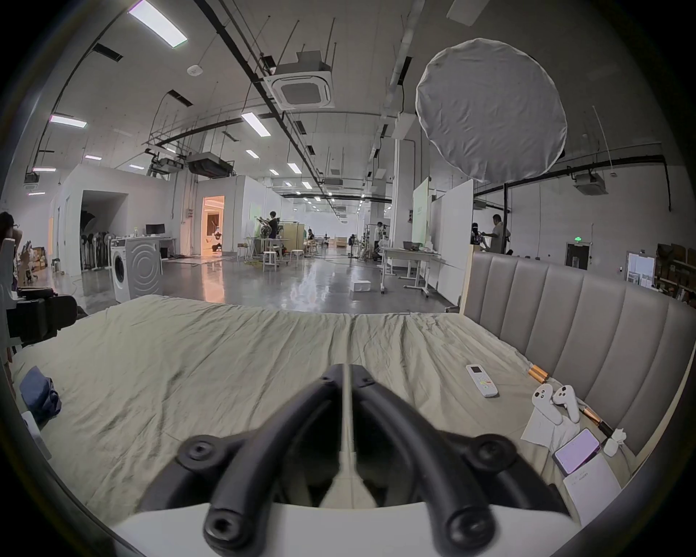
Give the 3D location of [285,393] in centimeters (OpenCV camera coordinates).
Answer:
(-14.6, 26.7, 41.9)

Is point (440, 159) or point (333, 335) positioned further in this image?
point (440, 159)

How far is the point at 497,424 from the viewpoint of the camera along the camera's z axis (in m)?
0.30

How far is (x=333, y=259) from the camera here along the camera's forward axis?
6.92 meters

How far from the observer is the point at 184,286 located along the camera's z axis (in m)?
2.94

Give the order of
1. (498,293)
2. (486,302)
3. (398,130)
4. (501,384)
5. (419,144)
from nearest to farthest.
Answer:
(501,384)
(498,293)
(486,302)
(398,130)
(419,144)

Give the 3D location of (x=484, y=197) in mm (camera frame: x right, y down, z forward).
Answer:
(6272, -3780, 7701)

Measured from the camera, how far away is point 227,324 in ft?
2.41

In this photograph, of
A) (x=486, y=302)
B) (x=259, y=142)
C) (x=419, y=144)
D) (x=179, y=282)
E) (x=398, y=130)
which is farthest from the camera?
(x=259, y=142)

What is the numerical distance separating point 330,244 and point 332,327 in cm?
654.4

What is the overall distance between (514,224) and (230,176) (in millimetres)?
11640

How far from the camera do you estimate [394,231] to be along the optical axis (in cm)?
570.4

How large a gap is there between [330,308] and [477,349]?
6.543 ft

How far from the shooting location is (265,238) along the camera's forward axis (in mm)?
5894

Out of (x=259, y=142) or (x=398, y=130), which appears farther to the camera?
(x=259, y=142)

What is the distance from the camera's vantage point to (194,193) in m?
5.87

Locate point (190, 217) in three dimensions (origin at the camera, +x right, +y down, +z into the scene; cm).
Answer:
(-578.8, -225.9, 590.8)

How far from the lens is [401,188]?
5531 millimetres

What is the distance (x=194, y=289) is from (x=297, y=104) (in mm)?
3659

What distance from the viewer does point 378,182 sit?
23.426 feet

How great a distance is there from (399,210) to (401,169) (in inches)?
50.37

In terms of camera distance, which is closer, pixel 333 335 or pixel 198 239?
pixel 333 335

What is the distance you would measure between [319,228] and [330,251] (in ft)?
3.39
